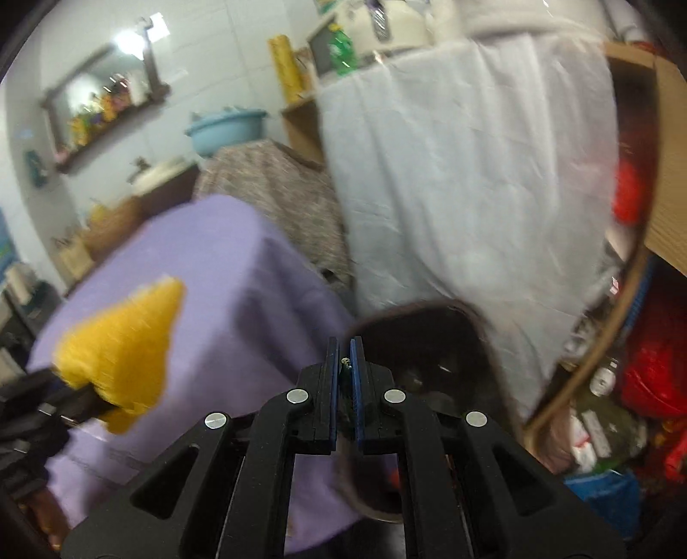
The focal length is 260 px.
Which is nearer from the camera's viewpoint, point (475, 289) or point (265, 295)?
point (265, 295)

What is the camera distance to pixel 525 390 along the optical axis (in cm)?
29.2

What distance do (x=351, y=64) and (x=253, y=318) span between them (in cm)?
60.6

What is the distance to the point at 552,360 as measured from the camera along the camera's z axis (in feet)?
0.807

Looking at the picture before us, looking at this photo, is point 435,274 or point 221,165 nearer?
point 435,274

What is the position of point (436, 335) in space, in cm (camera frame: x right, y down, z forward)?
(15.5, 9.5, 41.5)

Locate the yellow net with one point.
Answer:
(120, 344)

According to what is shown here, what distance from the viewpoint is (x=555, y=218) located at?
7.44 inches

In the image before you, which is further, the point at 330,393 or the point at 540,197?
the point at 540,197

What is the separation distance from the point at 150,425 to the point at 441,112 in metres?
0.469

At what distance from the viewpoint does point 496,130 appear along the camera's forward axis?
0.222 metres

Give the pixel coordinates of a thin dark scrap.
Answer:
(346, 367)

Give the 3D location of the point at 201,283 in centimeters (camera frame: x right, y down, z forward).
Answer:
(-17.2, 0.6, 28.7)

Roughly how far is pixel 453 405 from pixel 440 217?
0.420 m

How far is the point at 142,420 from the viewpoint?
141 millimetres

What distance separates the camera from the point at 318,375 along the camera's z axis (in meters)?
0.093

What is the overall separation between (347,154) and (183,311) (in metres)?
0.509

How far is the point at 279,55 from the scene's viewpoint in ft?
2.690

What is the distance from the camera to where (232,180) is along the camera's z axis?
2.627 feet
